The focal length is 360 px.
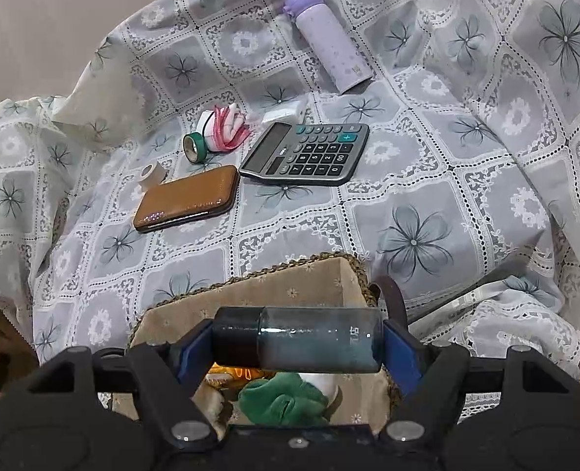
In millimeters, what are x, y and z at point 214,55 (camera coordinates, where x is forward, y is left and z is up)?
(572, 131, 308)

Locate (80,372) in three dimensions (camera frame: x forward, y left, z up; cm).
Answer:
(7.3, 5.0, -3.2)

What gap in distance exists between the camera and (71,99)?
22.99 inches

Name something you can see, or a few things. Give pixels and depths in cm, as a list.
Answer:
- dark translucent bottle (299,339): 12.2 cm
- basket (354,276): 31.4 cm
- green plush (284,398): 27.8 cm

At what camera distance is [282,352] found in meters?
0.12

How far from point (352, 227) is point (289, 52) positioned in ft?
1.26

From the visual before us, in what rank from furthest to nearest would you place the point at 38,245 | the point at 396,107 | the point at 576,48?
the point at 38,245, the point at 396,107, the point at 576,48

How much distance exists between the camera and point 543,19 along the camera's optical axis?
230 mm

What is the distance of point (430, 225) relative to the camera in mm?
330

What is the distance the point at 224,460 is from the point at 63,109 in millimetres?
759

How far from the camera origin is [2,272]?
17.62 inches

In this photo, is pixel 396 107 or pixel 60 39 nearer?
pixel 396 107

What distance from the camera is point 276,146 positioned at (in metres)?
0.49

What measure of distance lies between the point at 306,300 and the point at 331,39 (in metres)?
0.41

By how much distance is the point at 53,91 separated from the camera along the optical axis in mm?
635

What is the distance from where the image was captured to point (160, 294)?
38.7 centimetres

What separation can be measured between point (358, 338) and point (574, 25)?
12.04 inches

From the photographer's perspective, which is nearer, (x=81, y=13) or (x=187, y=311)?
(x=187, y=311)
